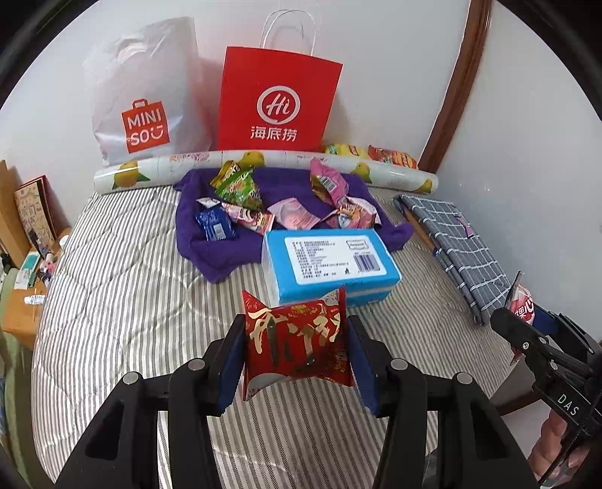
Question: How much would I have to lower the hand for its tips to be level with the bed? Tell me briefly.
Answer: The tool tip's height over the bed is 0.120 meters.

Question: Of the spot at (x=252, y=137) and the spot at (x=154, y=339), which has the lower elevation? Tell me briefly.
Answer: Of the spot at (x=252, y=137) and the spot at (x=154, y=339), the spot at (x=154, y=339) is lower.

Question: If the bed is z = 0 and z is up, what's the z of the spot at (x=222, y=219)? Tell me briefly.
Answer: The spot at (x=222, y=219) is 0.030 meters above the bed.

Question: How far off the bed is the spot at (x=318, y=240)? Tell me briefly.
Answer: The spot at (x=318, y=240) is 0.061 meters above the bed.

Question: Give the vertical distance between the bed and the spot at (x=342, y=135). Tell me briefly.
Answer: The spot at (x=342, y=135) is 0.076 meters above the bed.

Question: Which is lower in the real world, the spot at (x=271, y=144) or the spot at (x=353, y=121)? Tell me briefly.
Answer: The one that's lower is the spot at (x=271, y=144).

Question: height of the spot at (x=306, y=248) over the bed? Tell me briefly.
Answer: Measured up from the bed, the spot at (x=306, y=248) is at 0.060 meters.

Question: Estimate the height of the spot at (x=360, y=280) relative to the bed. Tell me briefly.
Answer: Relative to the bed, the height of the spot at (x=360, y=280) is 0.057 meters.

